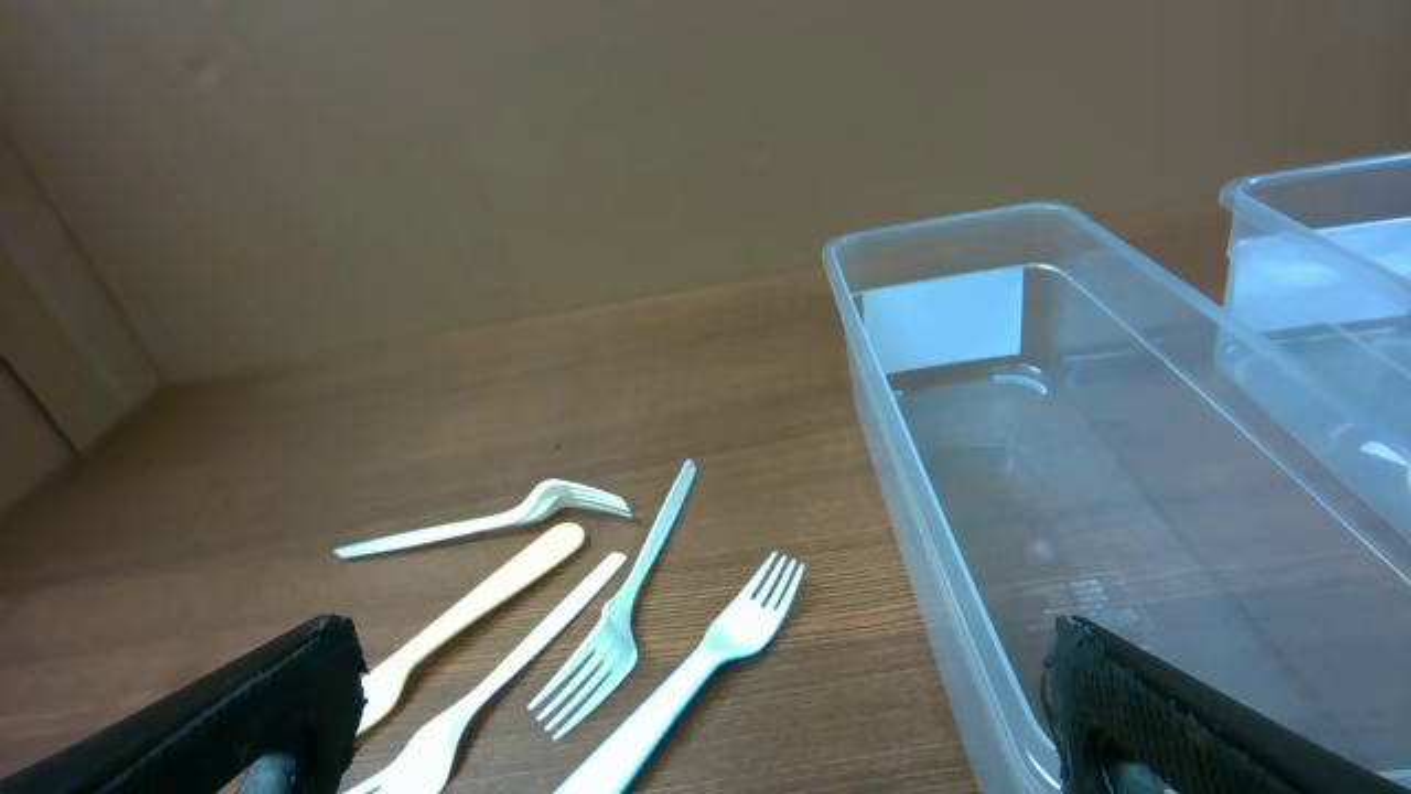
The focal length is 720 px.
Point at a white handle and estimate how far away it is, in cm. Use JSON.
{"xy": [552, 550], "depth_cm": 36.5}
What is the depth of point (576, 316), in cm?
61.2
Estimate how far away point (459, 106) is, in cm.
53.3
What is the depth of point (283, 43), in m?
0.51
